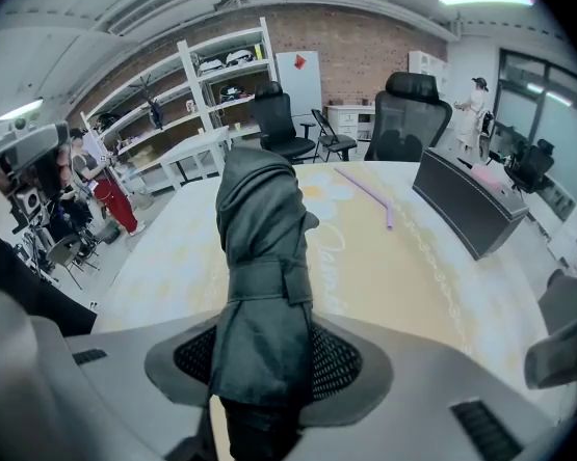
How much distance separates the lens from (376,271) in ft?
0.65

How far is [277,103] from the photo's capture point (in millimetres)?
1542

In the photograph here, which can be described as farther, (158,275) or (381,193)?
(381,193)

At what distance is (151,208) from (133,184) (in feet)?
2.06

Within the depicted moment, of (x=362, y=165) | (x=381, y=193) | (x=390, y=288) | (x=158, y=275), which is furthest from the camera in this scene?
(x=362, y=165)

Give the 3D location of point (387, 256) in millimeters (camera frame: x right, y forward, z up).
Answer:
(145, 213, -38)

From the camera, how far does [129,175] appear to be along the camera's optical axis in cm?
198.5

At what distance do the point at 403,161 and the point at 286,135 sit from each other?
4.527 ft

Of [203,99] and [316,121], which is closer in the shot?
[203,99]

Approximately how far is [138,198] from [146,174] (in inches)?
19.64

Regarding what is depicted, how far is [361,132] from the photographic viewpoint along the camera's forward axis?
7.864 ft

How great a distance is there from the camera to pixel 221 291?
213 mm

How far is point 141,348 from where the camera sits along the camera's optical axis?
0.13 metres

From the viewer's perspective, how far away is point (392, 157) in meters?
1.01

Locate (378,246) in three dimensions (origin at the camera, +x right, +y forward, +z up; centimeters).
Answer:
(14.0, 22.9, -2.4)

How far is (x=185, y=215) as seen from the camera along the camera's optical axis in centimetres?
40.2

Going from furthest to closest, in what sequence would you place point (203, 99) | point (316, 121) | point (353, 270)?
point (316, 121), point (203, 99), point (353, 270)

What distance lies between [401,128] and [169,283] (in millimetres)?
1425

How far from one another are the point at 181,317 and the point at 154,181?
3.42m

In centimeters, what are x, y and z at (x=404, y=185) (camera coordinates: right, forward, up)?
(28.4, 33.5, 10.9)

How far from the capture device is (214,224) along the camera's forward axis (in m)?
0.34

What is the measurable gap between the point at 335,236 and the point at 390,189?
0.20 m

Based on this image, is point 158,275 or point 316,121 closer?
point 158,275
